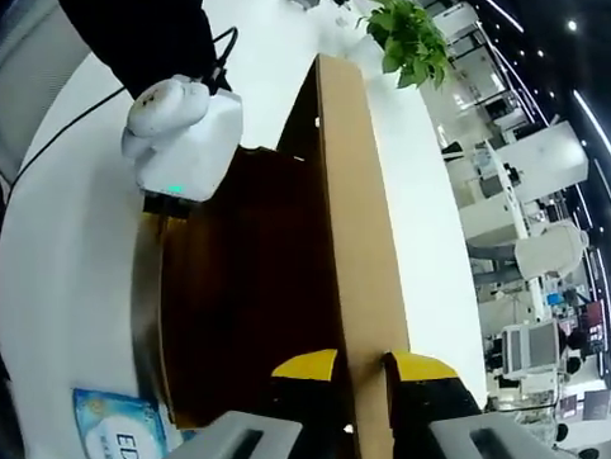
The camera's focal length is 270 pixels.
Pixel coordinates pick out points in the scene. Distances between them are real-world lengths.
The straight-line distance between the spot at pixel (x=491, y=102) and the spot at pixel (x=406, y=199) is 6.66 metres.
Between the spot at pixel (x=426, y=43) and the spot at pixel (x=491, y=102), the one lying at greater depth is the spot at pixel (x=491, y=102).
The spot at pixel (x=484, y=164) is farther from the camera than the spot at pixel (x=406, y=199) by 2.98 metres.
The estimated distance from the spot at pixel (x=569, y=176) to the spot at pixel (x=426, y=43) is 5.66 metres.
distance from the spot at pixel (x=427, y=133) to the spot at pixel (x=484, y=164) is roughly 3.68 metres
